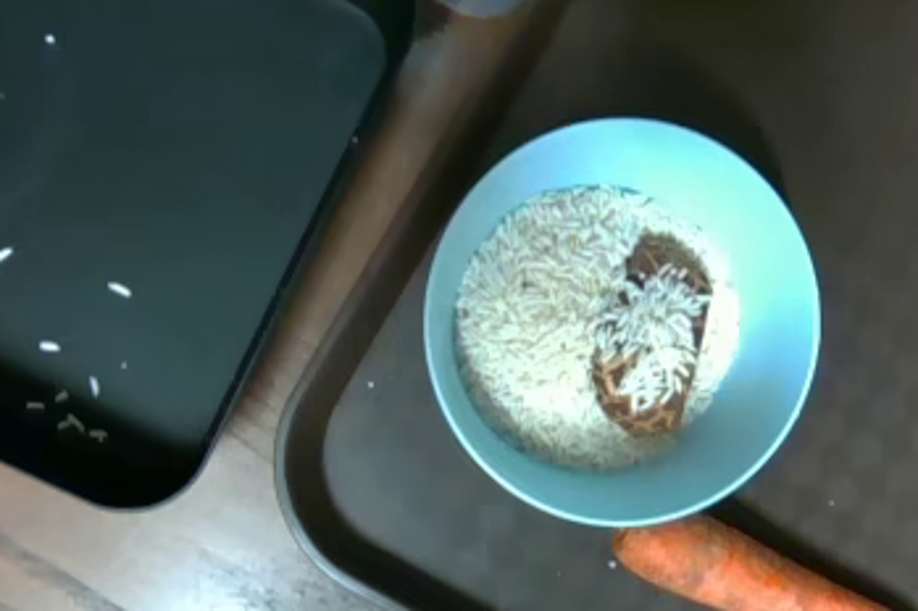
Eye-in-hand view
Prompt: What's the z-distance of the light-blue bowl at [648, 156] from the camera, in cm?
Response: 26.7 cm.

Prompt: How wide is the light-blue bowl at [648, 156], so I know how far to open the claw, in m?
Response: 0.120 m.

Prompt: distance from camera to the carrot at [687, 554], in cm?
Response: 28.0 cm.

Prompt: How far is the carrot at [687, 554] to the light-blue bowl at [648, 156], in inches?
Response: 5.0 in.

